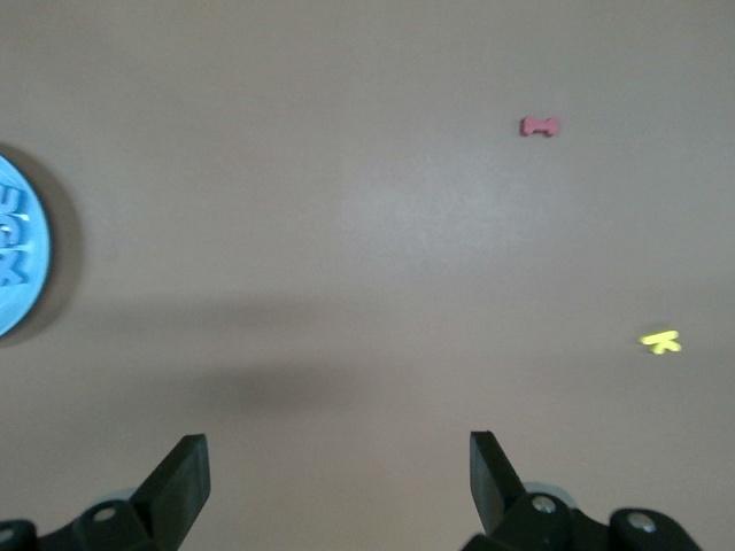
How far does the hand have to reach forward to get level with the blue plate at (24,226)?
242mm

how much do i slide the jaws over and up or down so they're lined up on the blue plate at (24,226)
left: 295mm; up: 78mm

